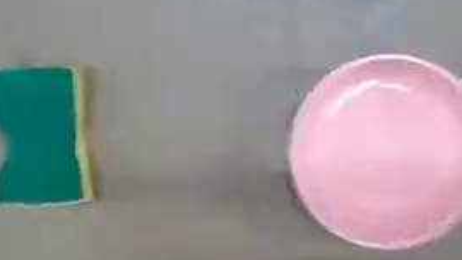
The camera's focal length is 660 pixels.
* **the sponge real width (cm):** 6.3
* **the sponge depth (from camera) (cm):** 49.2
